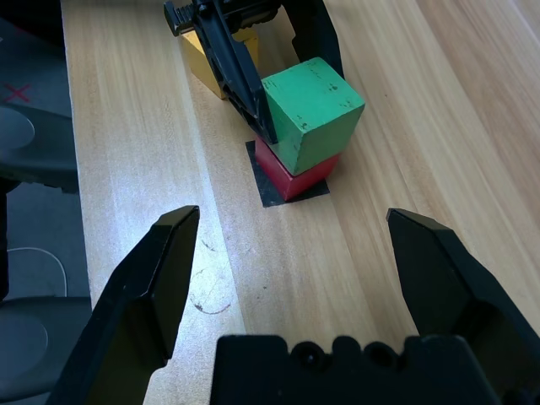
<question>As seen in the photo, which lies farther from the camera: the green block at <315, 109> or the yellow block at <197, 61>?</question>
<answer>It's the yellow block.</answer>
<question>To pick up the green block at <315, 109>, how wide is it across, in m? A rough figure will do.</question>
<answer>The green block at <315, 109>: about 0.04 meters.</answer>
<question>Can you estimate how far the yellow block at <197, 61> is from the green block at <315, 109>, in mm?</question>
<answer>They're about 121 millimeters apart.</answer>
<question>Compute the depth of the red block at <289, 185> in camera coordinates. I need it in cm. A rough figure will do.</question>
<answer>That's 21 centimeters.</answer>
